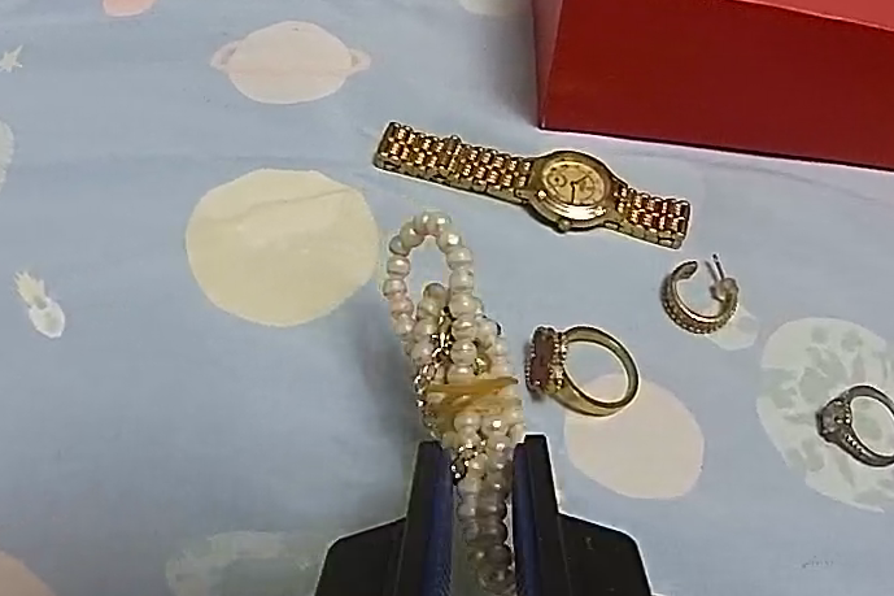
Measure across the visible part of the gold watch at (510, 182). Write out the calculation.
Physical size ~ 8.0 cm
Edge pixels: (372, 160), (690, 211)
Size in the image = sqrt((690 - 372)**2 + (211 - 160)**2) = 322 px
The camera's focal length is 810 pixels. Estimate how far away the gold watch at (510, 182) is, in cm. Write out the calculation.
Depth = focal length * physical size / size in the image = 810 * 8.0 / 322 = 20.1 cm
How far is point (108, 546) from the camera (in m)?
0.13
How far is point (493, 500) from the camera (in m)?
0.12
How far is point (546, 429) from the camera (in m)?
0.16
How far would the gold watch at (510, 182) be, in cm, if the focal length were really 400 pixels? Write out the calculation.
Depth = focal length * physical size / size in the image = 400 * 8.0 / 322 = 9.9 cm
